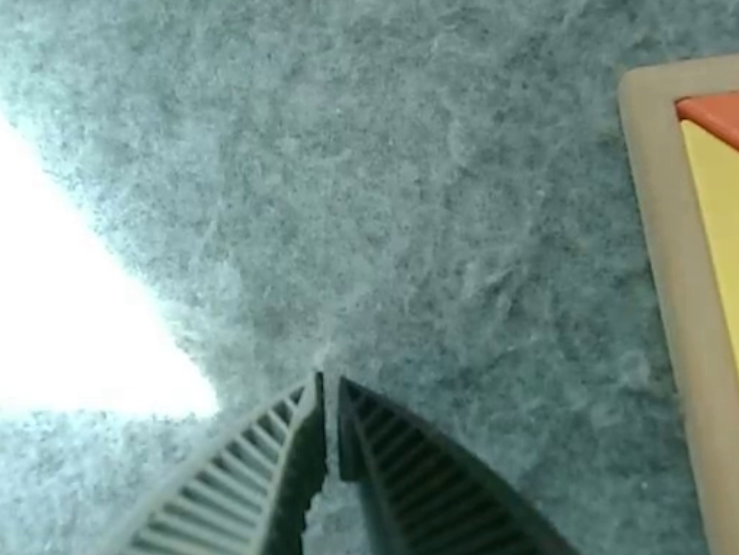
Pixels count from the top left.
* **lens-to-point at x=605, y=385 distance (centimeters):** 14.8
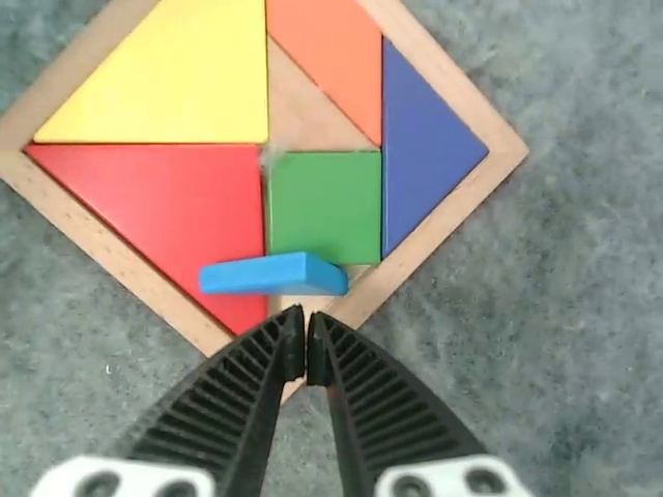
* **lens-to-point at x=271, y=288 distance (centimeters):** 14.6
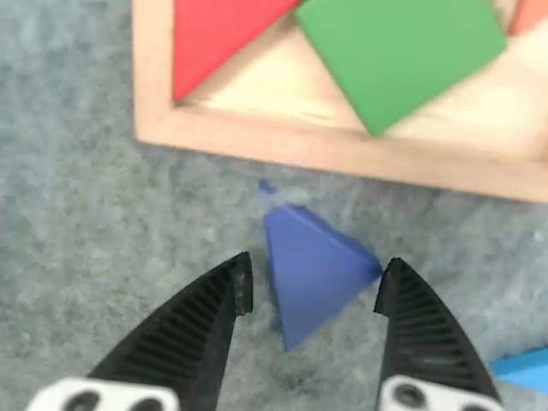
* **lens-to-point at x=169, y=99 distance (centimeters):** 10.8
